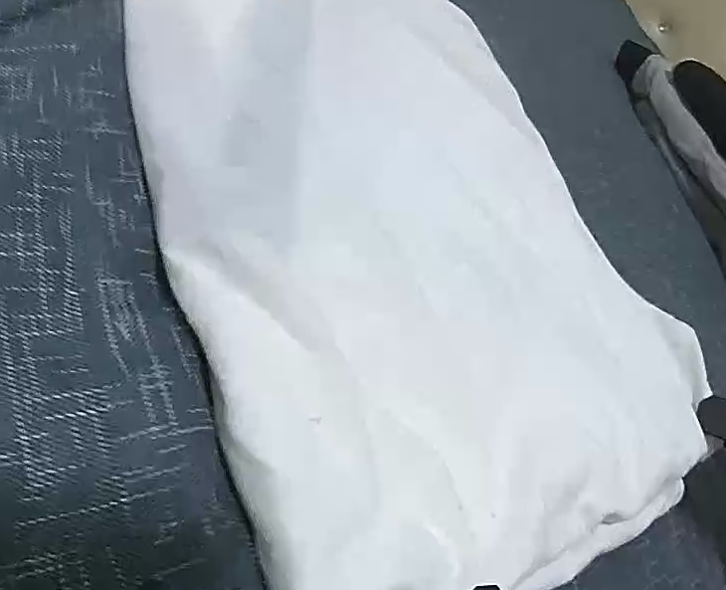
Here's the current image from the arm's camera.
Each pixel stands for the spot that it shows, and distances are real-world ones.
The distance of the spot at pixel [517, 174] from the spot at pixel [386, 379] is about 5.8 inches.
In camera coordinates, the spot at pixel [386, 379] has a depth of 7.5 inches.
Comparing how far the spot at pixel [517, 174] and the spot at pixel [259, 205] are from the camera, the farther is the spot at pixel [517, 174].
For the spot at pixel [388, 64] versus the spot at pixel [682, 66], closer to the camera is the spot at pixel [388, 64].
